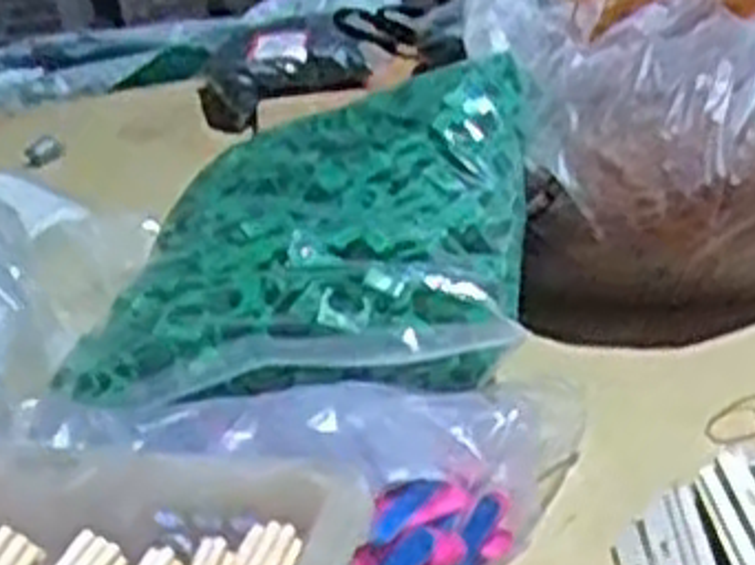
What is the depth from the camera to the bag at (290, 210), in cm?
75.2
